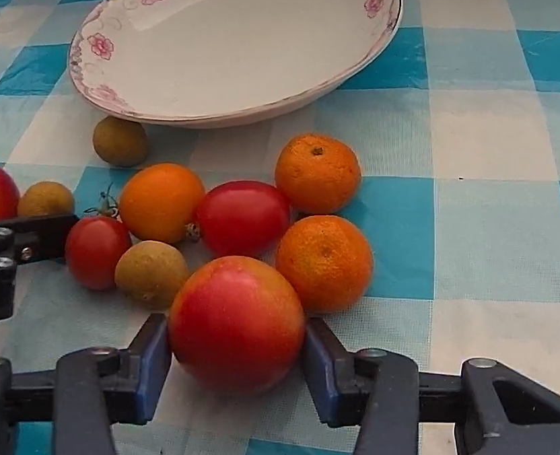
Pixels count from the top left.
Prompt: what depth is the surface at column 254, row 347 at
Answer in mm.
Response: 122mm

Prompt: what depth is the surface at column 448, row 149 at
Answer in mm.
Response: 212mm

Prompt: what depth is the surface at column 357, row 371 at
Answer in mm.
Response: 104mm

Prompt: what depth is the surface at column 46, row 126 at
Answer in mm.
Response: 265mm

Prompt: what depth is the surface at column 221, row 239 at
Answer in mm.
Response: 184mm

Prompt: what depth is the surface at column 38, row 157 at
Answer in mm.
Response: 251mm

